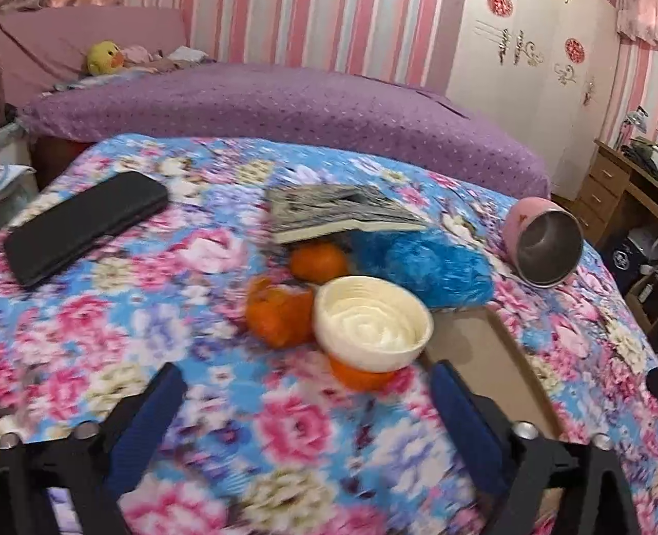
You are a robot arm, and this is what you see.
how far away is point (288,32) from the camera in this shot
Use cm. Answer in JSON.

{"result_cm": 214.3}

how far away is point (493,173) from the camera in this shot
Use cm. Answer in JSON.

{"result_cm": 87.1}

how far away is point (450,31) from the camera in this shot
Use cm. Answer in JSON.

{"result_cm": 178.3}

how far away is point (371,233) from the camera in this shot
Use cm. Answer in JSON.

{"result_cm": 20.0}

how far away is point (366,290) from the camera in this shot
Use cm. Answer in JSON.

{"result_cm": 17.8}

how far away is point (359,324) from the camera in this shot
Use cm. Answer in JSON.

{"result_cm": 15.9}

